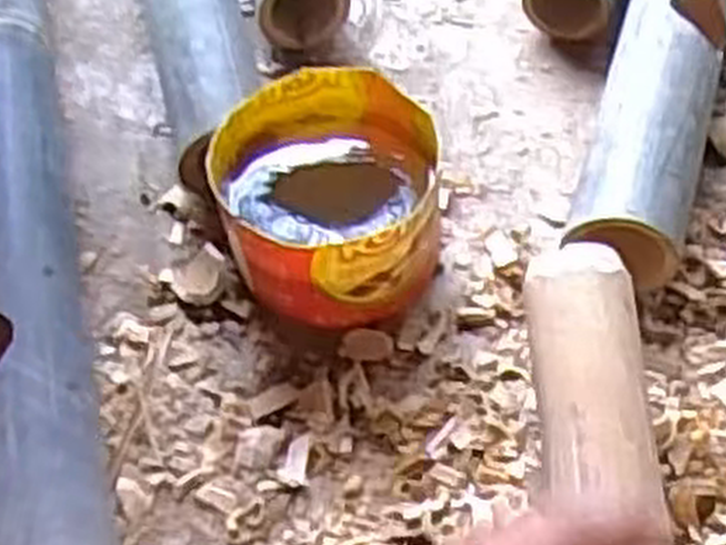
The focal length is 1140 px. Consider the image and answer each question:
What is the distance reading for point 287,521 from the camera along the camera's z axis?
2.217 ft

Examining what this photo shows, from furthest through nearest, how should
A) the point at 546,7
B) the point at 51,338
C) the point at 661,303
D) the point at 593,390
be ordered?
the point at 546,7
the point at 661,303
the point at 51,338
the point at 593,390

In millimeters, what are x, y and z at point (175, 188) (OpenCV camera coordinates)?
(-132, -59, 804)

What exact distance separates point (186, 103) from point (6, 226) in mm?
150

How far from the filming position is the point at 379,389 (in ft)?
2.362

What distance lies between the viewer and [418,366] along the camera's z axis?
2.405 ft

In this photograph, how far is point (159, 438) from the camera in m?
0.702

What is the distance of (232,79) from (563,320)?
1.011ft

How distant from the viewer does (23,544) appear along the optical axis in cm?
59.2

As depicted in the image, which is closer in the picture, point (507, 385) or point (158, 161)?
point (507, 385)

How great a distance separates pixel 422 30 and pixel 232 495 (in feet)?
1.340

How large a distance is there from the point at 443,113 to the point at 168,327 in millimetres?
267

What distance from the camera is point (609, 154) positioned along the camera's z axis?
0.745 m

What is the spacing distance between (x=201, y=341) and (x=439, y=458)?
174 millimetres

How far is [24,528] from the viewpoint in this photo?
59.6 centimetres

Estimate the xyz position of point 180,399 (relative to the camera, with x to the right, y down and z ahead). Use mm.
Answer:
(-115, 80, 718)

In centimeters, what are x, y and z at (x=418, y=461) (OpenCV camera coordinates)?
(3.4, 11.5, 68.8)

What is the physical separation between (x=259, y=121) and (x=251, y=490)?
23.9cm

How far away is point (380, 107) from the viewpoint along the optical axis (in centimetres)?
75.4

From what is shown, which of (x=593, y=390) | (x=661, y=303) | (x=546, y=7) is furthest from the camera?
(x=546, y=7)

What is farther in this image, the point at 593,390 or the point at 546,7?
the point at 546,7

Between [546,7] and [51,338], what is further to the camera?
[546,7]

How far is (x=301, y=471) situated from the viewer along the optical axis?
691 millimetres
